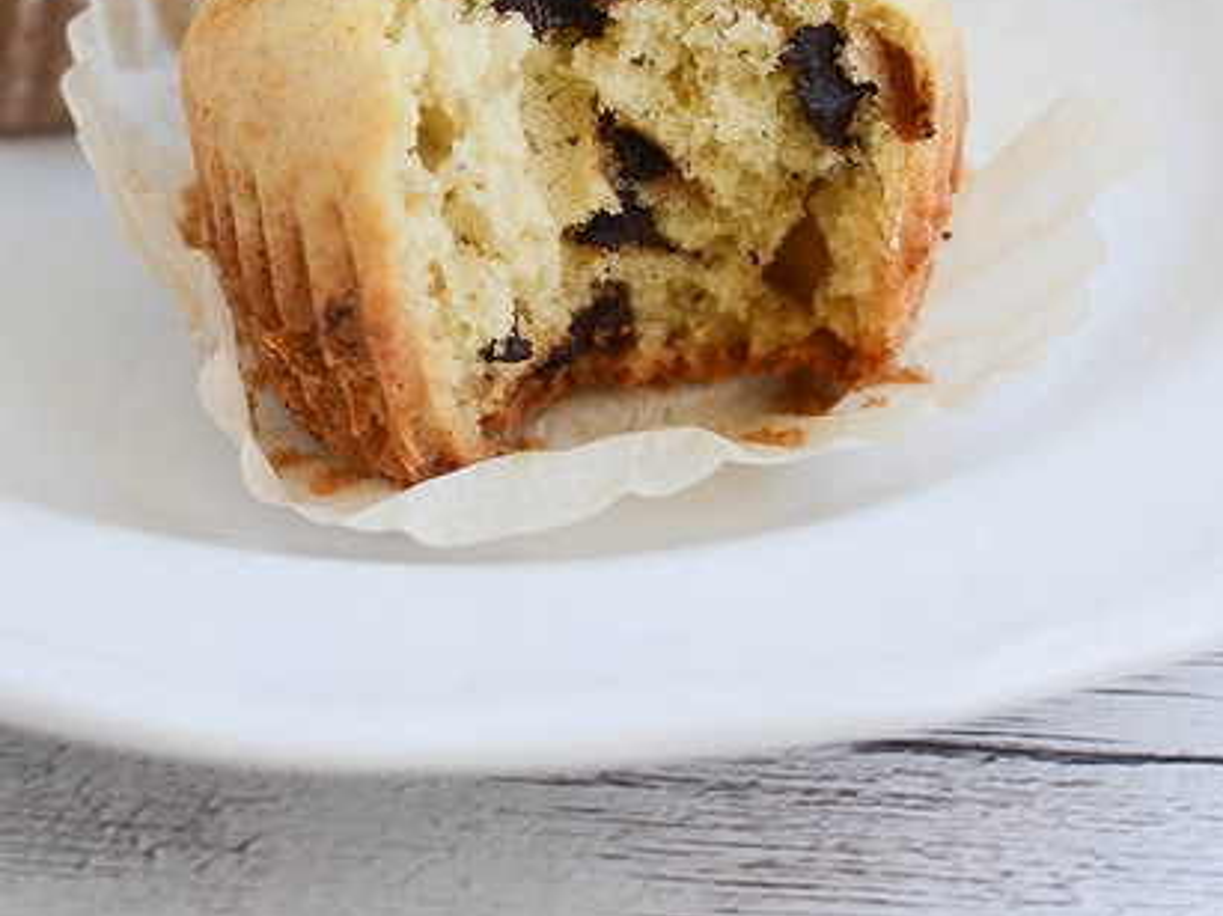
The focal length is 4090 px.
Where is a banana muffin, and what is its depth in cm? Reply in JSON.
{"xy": [563, 120], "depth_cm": 36.5}
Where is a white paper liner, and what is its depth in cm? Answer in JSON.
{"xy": [673, 429], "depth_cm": 36.1}
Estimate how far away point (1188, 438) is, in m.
0.352
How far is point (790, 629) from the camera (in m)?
0.328
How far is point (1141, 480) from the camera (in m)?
0.346
